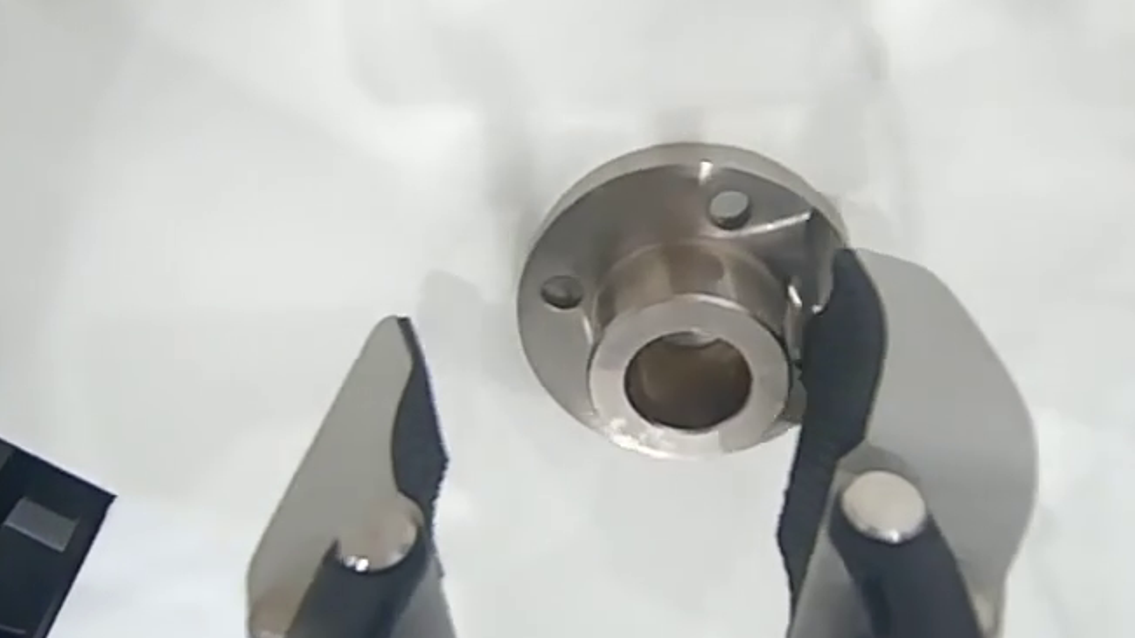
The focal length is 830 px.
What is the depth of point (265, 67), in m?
0.123
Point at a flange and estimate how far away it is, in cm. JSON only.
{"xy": [672, 279], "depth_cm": 11.6}
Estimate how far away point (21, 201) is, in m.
0.138
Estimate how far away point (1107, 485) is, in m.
0.155
